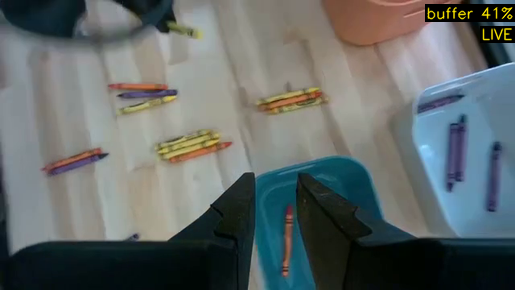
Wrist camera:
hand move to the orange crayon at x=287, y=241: right: 3.1 cm, down: 18.4 cm and forward: 17.8 cm
